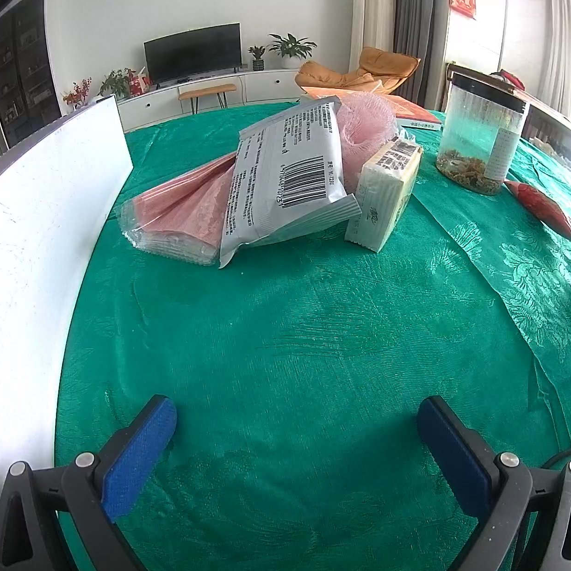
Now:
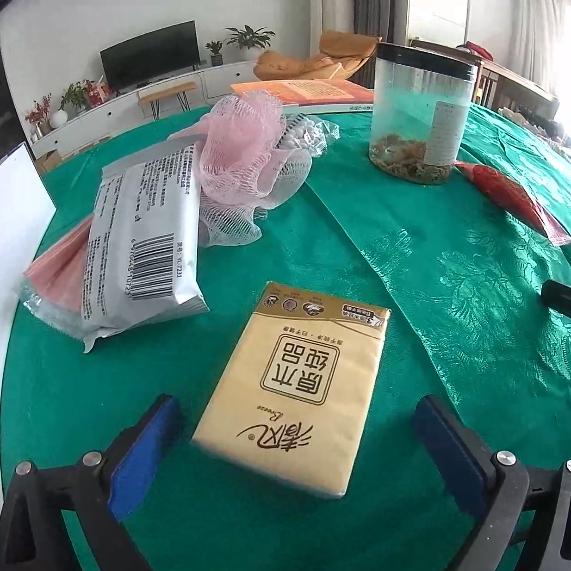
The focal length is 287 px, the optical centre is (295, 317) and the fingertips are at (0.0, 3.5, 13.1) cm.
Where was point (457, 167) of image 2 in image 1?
[506, 184]
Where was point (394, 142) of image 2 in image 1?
[455, 157]
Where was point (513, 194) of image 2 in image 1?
[550, 208]
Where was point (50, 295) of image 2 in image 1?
[163, 224]
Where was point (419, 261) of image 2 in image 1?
[488, 246]
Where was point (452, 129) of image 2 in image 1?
[507, 151]
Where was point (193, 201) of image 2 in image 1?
[336, 137]
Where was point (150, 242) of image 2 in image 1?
[300, 163]
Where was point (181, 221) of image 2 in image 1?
[329, 148]
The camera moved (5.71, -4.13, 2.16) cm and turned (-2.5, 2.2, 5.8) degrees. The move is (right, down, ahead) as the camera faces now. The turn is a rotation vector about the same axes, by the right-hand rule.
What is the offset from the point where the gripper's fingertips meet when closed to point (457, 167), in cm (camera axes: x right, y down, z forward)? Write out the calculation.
Match in image 1: (506, 184)
Lens distortion: too large to triangulate
Estimated depth ≈ 21.0 cm
Right of the camera ≈ 15.2 cm
Down from the camera ≈ -14.1 cm
From the fingertips = (right, down, depth) − fingertips = (15.2, -14.1, 21.0) − (0.0, 3.5, 13.1) = (15.2, -17.6, 7.9) cm
Between the fingers? no
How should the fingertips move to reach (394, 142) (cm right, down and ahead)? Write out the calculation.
Match in image 1: (455, 157)
Lens distortion: too large to triangulate
Estimated depth ≈ 18.8 cm
Right of the camera ≈ 7.8 cm
Down from the camera ≈ -14.0 cm
From the fingertips = (right, down, depth) − fingertips = (7.8, -14.0, 18.8) − (0.0, 3.5, 13.1) = (7.8, -17.5, 5.7) cm
Between the fingers? no
